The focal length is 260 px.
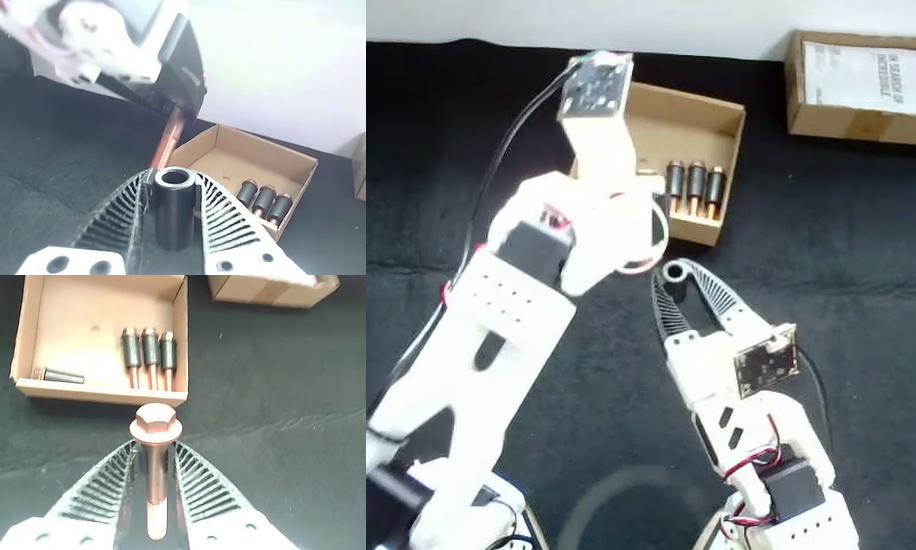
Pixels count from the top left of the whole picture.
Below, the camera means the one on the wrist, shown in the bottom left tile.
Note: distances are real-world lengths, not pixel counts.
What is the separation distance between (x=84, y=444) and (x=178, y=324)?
16.7 centimetres

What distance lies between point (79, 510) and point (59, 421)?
188mm

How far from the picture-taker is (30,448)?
233 millimetres

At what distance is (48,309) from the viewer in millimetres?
264

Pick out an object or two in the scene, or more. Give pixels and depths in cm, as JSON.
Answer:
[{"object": "bolt", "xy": [155, 476], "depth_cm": 12.6}]

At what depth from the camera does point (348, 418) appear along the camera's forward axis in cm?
38.3

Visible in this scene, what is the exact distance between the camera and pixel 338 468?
1.152 ft

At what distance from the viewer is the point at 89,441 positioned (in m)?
0.252

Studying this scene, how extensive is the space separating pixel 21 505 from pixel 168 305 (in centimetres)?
25.8

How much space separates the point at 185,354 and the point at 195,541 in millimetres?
225

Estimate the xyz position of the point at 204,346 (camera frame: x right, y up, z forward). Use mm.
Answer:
(34, 78, 330)

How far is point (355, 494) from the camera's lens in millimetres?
348

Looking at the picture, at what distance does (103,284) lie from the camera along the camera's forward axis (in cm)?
29.0

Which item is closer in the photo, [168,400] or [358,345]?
[168,400]

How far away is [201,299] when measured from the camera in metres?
0.347

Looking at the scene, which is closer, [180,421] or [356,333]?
[180,421]

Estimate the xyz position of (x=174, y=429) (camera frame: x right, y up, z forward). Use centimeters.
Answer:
(-0.1, -0.9, 11.3)
